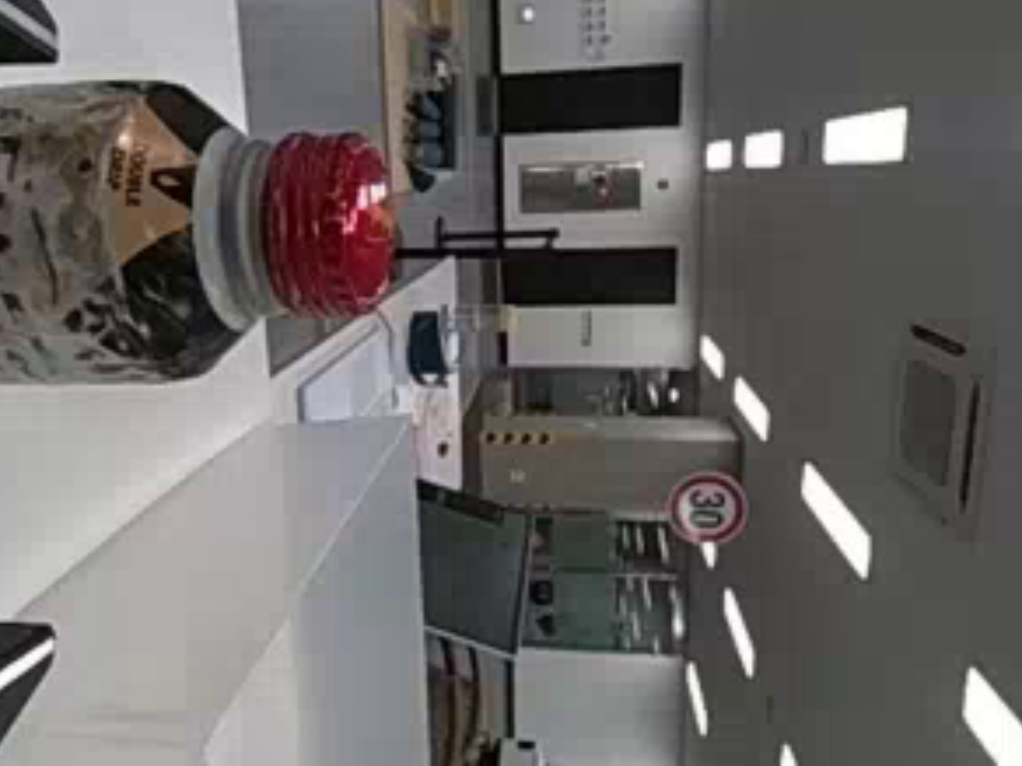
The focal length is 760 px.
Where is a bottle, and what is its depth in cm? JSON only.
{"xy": [54, 232], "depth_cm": 13.7}
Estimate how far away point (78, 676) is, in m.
0.20
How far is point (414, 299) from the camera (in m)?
1.38
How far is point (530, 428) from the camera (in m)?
6.82
